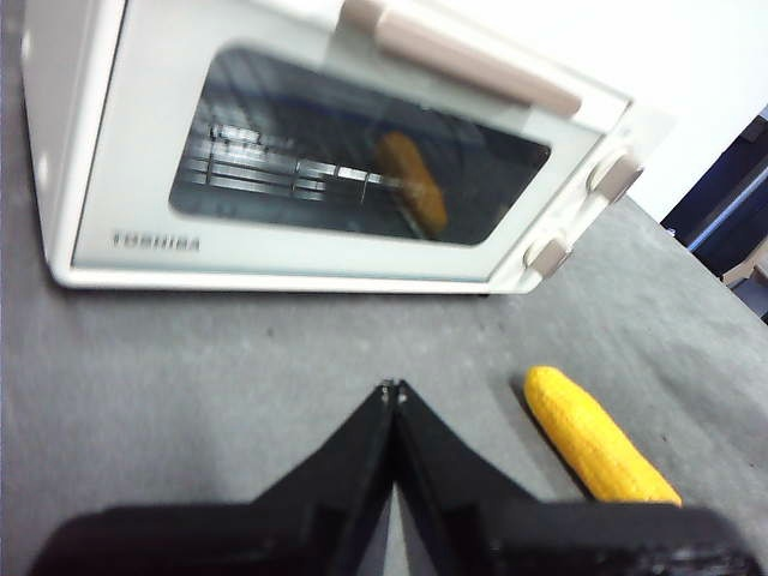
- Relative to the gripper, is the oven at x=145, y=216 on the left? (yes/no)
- yes
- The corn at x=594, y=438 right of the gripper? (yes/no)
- yes
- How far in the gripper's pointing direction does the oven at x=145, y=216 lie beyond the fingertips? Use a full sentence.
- Moving straight along its axis, the tool tip reaches the level of the oven at x=145, y=216 after 14 cm.
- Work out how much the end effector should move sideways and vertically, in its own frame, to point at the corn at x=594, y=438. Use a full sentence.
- In the tool frame, pointing the fingers straight at the corn at x=594, y=438 calls for a shift of 13 cm to the right and 15 cm down.
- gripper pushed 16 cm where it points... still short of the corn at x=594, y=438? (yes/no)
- yes
